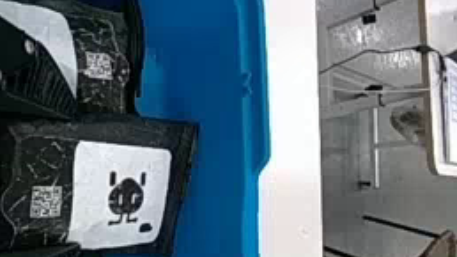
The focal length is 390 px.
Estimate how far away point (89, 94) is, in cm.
20.3
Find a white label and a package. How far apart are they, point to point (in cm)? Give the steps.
White label: at (121, 172), depth ≈ 20.1 cm
Package: at (87, 178), depth ≈ 18.7 cm
Offset across the image ≈ 1.4 cm
Depth offset = 20.1 − 18.7 = 1.4 cm
Total distance = √(offset across the image² + depth offset²) = √(1.4² + 1.4²) = 2.0 cm
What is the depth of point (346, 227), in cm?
192.9
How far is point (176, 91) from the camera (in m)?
0.267
